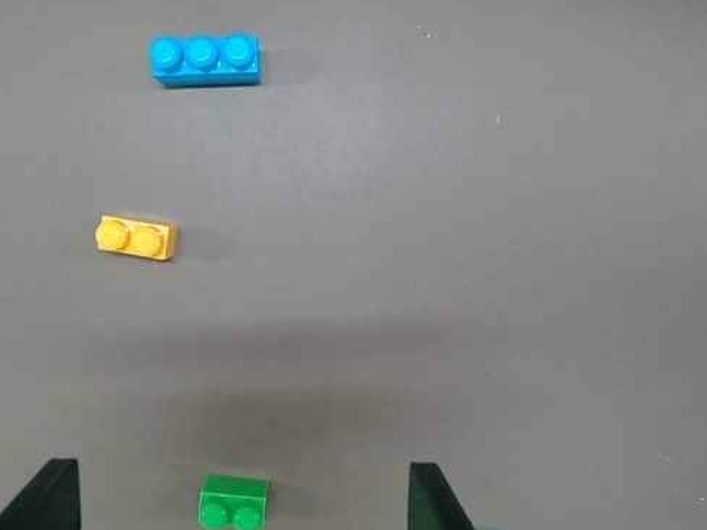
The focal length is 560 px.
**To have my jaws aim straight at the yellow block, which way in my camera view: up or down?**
Up.

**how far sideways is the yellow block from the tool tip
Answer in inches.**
Left 5.1in.

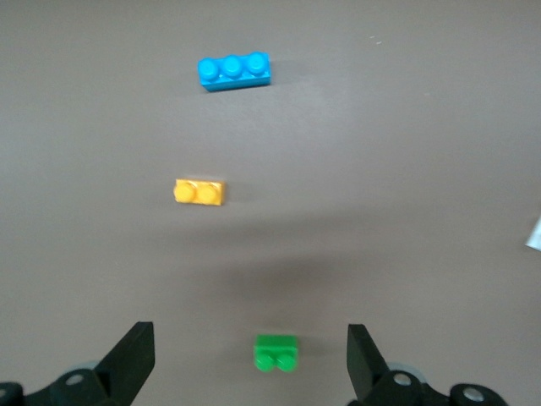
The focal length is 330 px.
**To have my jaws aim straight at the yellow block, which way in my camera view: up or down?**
Up.

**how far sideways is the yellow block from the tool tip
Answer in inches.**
Left 4.1in.

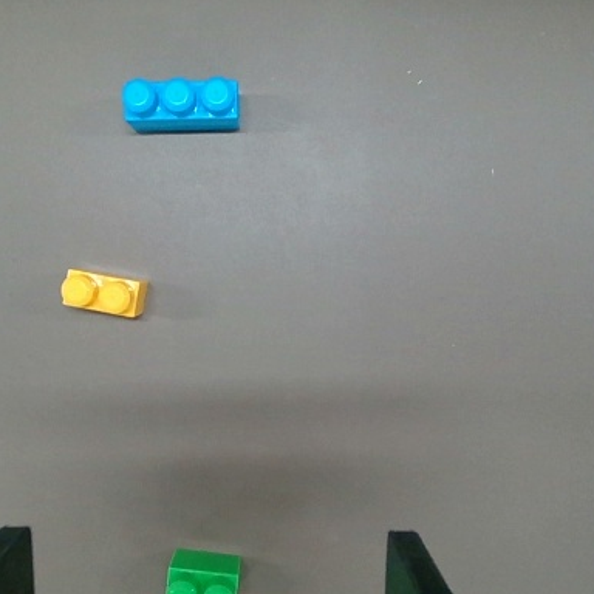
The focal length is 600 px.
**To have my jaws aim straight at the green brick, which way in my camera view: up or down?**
Down.

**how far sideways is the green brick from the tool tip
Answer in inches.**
Left 1.3in.

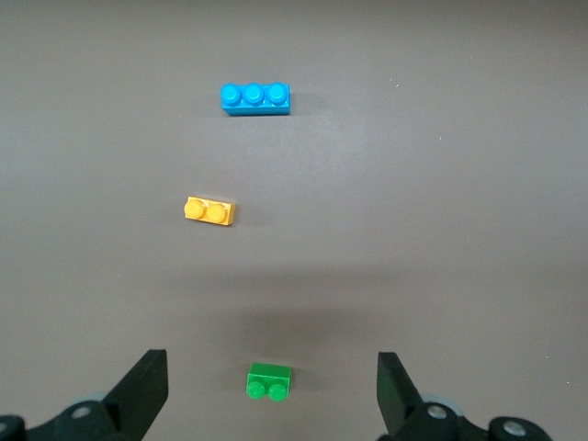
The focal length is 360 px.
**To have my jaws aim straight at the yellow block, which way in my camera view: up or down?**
Up.

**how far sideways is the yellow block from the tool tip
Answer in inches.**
Left 4.1in.

